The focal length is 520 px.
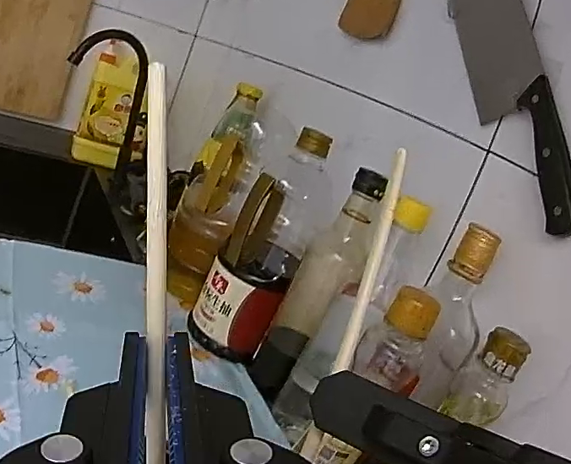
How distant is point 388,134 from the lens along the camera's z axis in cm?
54.0

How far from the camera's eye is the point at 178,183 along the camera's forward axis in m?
0.82

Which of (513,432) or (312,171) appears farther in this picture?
(312,171)

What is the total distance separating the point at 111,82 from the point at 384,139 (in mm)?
636

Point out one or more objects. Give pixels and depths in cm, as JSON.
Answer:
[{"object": "pale wooden chopstick", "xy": [157, 196], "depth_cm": 12.9}, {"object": "black sink", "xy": [2, 196], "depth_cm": 72.3}]

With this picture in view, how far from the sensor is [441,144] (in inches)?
18.81

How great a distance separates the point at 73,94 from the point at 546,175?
905 millimetres

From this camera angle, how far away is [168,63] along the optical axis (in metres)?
1.05

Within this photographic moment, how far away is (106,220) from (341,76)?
0.45m

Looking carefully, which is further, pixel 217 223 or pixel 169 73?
pixel 169 73

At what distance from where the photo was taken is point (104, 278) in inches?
23.78

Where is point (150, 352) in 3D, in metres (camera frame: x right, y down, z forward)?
(-0.032, 0.029, 0.121)

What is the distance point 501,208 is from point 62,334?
41.6cm

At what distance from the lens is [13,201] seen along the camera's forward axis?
2.403 ft

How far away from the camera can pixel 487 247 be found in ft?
1.23

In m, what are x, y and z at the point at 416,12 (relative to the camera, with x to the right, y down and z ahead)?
(0.152, -0.233, 0.524)

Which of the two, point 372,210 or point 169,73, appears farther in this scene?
point 169,73

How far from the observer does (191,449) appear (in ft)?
0.27
